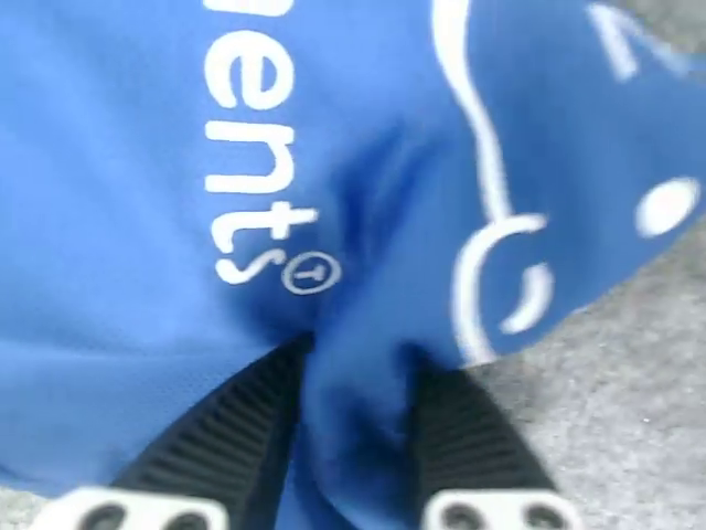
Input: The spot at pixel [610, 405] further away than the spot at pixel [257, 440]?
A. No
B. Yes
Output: B.
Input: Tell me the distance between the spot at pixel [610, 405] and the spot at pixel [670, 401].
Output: 0.014 meters
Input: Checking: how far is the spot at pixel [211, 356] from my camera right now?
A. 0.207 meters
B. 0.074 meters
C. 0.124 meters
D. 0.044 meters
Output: C.
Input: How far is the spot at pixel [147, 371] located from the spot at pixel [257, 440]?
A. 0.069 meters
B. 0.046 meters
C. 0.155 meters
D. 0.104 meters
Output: B.
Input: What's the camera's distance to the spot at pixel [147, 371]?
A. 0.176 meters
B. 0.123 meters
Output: B.
